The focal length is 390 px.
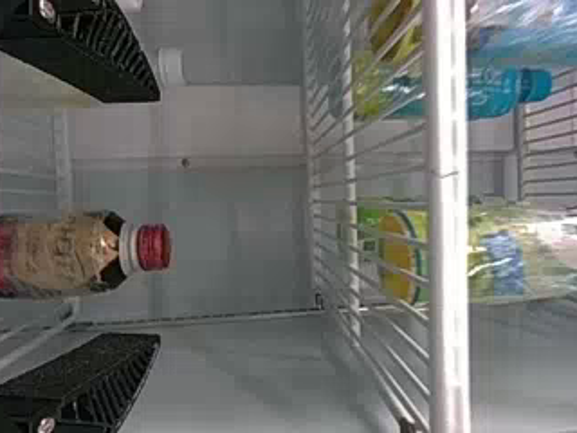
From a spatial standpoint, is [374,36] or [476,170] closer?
[374,36]

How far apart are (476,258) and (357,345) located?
150mm

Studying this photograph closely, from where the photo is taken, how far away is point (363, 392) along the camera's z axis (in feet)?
0.882

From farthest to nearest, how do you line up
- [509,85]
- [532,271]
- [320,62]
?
[320,62]
[509,85]
[532,271]

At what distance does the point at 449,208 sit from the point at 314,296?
0.347 meters

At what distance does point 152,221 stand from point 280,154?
177 mm

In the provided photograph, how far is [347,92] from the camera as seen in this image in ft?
0.986

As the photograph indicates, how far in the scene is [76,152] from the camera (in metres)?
0.459

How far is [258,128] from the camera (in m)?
0.476

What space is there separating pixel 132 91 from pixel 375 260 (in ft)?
0.533

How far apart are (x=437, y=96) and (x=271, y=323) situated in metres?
0.338

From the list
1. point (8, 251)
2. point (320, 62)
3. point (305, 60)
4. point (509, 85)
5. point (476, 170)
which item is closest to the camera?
point (8, 251)

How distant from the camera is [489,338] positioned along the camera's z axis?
0.353 m

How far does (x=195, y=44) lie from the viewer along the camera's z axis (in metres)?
0.476

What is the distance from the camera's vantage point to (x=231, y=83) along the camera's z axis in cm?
48.0

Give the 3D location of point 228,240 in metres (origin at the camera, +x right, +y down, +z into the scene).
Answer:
(-0.075, 0.030, 0.494)

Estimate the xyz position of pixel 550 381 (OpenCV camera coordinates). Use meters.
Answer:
(0.185, 0.117, 0.266)

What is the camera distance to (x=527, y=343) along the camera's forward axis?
337 mm

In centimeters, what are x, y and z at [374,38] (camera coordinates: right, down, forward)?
(5.0, -10.4, 22.7)

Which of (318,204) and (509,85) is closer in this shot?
(509,85)

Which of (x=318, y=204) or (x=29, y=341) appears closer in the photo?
(x=29, y=341)

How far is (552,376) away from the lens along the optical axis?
0.274 meters

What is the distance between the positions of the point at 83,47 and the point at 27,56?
20mm
